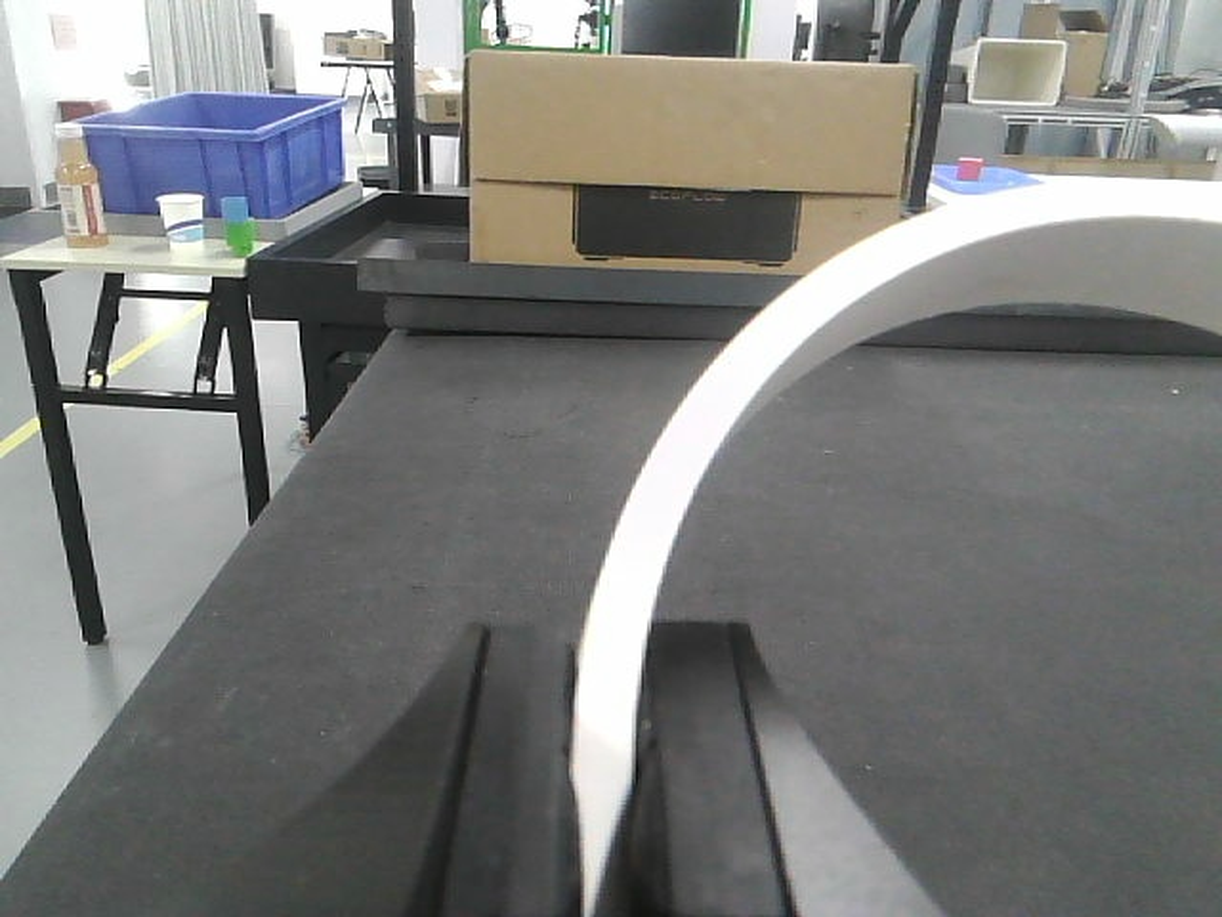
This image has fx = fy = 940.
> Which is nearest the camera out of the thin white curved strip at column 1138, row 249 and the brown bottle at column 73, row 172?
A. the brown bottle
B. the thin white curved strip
B
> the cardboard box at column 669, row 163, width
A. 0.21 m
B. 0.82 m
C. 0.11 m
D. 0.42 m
A
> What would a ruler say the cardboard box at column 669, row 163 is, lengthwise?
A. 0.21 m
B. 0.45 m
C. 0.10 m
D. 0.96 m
B
